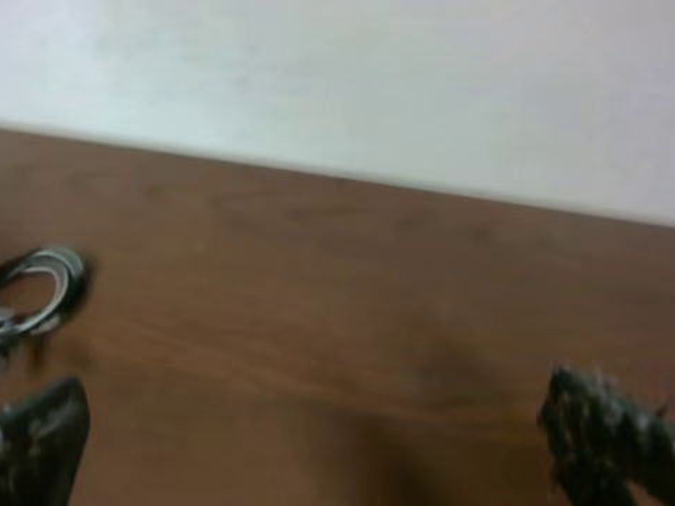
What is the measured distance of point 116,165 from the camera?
0.591m

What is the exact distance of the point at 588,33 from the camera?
1.565 ft

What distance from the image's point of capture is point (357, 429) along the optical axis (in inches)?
14.07

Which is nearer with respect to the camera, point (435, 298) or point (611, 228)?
point (435, 298)

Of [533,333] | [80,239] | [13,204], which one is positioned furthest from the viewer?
[13,204]

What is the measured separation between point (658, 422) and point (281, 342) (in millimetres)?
355

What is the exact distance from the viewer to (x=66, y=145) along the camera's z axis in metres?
0.621

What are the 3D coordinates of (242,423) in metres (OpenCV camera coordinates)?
(-0.075, 0.134, 0.353)

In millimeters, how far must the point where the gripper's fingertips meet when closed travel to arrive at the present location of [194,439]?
287

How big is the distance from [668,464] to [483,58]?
0.521m

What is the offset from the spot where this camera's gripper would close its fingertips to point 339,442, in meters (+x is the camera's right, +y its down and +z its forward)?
(0.008, 0.110, 0.254)

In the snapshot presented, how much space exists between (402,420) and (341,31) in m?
0.418

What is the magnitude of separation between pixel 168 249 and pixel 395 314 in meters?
0.251

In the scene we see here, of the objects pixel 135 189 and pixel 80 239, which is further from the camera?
pixel 135 189

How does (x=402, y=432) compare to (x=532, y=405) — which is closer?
(x=402, y=432)

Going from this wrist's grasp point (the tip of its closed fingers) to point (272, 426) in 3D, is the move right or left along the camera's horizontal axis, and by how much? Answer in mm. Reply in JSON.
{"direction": "left", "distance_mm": 45}

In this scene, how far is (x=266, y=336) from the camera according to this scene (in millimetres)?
413

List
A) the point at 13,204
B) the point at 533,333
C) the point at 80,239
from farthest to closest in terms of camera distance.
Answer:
the point at 13,204 → the point at 80,239 → the point at 533,333

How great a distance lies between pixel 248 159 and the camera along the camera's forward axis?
2.048ft

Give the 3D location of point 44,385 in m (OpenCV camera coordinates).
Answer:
(-0.242, 0.110, 0.360)

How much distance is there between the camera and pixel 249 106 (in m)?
0.604

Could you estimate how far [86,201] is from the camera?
0.534 m

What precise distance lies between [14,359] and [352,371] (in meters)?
0.293

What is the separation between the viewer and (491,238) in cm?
53.2

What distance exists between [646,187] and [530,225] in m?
0.154

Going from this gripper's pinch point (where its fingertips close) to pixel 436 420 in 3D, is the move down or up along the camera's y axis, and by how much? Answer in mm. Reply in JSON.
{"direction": "down", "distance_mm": 99}

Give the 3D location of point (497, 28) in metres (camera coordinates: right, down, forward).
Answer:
(0.168, -0.237, 0.490)
